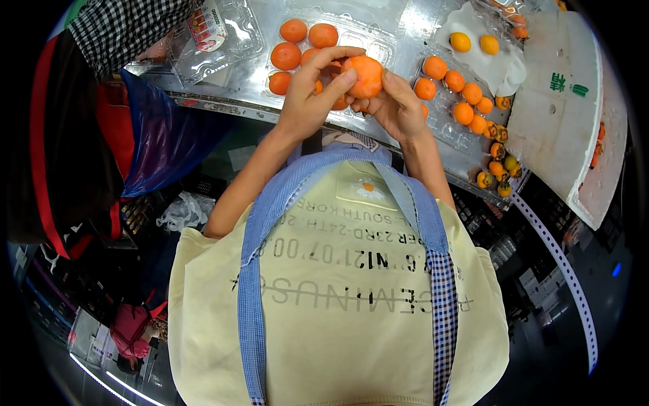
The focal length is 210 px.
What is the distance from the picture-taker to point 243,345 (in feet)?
0.38

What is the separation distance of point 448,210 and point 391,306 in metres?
0.17

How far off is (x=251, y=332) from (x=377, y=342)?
3.47 inches

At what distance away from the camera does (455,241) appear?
0.640ft

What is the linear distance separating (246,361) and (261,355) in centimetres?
1.3

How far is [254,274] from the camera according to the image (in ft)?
0.49

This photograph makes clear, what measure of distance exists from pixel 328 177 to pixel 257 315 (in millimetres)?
147

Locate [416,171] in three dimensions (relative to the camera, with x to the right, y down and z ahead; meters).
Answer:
(0.143, -0.045, 0.288)

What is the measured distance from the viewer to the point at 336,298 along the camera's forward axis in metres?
0.14

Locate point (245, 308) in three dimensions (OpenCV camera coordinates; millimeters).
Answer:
(-56, 79, 132)

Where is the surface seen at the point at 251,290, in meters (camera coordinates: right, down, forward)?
(-0.053, 0.068, 0.142)

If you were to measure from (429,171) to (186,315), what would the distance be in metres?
0.34

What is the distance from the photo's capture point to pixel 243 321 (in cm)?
12.6

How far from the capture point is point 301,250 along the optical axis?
0.15 meters

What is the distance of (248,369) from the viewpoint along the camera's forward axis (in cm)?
10.3

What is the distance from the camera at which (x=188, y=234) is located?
9.41 inches

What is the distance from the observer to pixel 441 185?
0.28 meters
